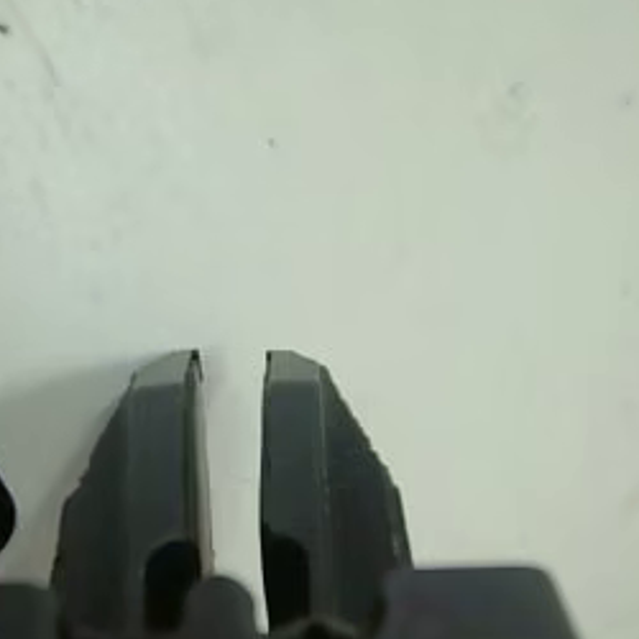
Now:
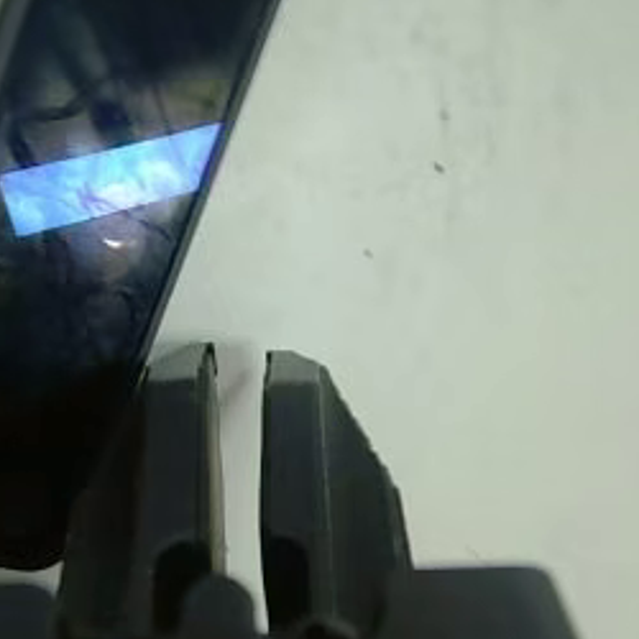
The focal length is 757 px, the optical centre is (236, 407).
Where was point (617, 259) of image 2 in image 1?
[292, 95]
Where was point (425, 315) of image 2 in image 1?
[54, 244]
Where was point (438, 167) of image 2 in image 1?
out of view
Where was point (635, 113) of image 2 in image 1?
out of view
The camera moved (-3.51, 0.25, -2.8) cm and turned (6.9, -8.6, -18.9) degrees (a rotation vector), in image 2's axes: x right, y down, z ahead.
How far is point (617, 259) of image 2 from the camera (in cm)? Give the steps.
Same point in image 1: (292, 95)
Lens distortion: small
Without the rotation = (292, 95) rotated by (-6.9, 8.6, 18.9) degrees = (486, 240)
Parallax in x = 486 - 617 = -131 px
Pixels from centre = 486 - 236 = 250 px
Depth = (focal length · move right - pixels from centre · move ahead) / parallax = (757 · (-3.51) - 250 · (-2.8)) / (-131) = (-2657.07 - (-700)) / (-131) = -1957.07 / (-131) = 14.9 cm
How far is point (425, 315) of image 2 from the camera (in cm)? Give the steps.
Same point in image 1: (54, 244)
Lens distortion: small
Without the rotation = (54, 244) rotated by (-6.9, 8.6, 18.9) degrees = (217, 309)
Parallax in x = 217 - 425 = -208 px
Pixels from centre = 217 - 236 = -19 px
Depth = (focal length · move right - pixels from centre · move ahead) / parallax = (757 · (-3.51) - (-19) · (-2.8)) / (-208) = (-2657.07 - 53.2) / (-208) = -2710.27 / (-208) = 13.0 cm
